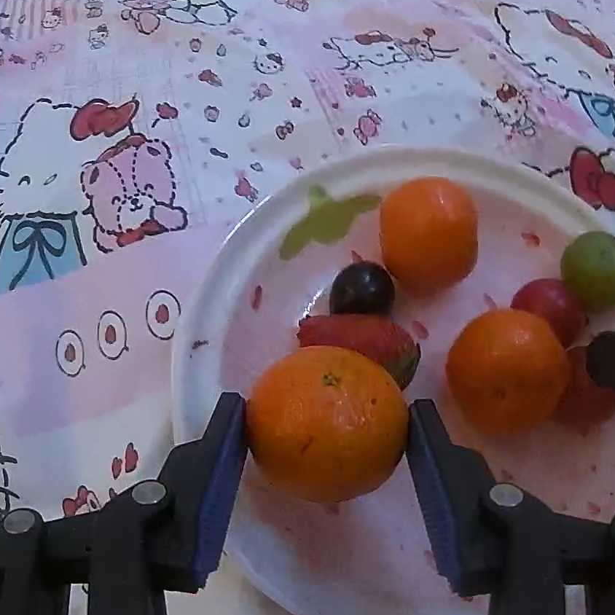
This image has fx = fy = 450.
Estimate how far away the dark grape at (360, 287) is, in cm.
17.4
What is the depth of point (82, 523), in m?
0.069
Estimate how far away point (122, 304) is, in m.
0.162
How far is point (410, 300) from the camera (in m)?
0.179
